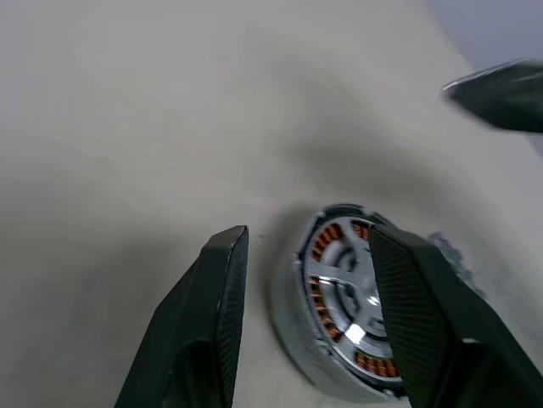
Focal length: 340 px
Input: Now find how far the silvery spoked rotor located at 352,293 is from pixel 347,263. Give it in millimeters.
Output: Close to 15 mm.
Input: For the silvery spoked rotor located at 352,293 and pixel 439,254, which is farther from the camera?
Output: The silvery spoked rotor located at 352,293.
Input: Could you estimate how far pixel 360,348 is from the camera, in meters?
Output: Its depth is about 0.138 m.
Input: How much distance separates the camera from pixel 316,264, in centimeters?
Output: Roughly 15.2 cm.
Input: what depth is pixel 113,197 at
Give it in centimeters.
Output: Pixel 113,197 sits about 14.0 cm away.
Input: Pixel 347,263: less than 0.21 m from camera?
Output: Yes
